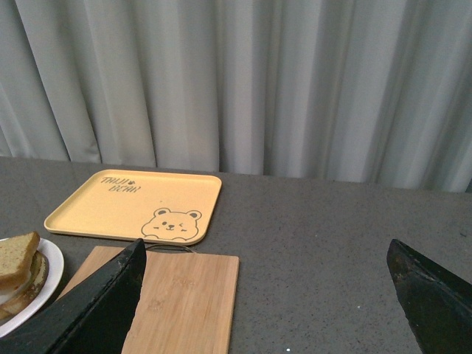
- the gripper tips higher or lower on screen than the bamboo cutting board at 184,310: higher
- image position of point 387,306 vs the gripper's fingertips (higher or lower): lower
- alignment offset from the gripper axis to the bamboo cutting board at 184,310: left 7.5 cm, then down 26.2 cm
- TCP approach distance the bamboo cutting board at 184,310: 16.6 cm
